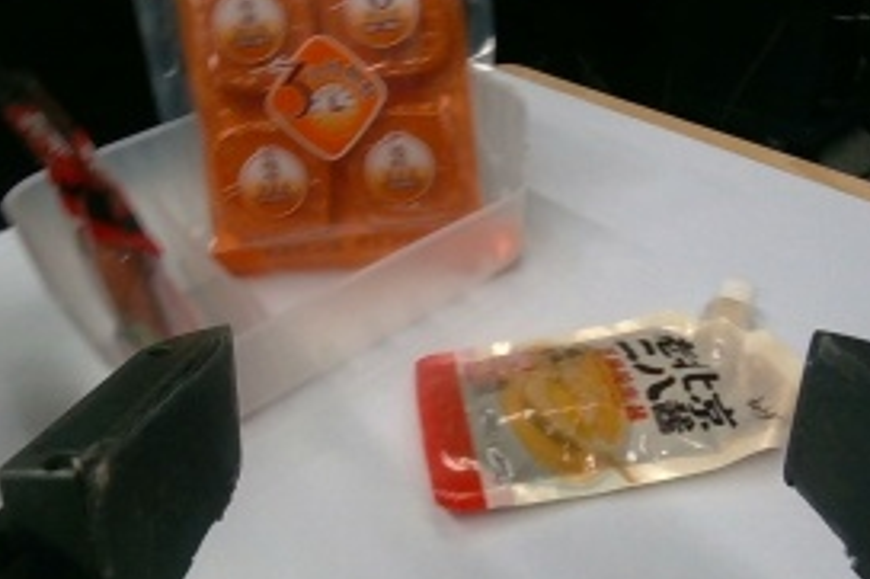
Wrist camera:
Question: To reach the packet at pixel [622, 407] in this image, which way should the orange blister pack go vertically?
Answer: down

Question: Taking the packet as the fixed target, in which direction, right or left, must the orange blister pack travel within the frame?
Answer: right

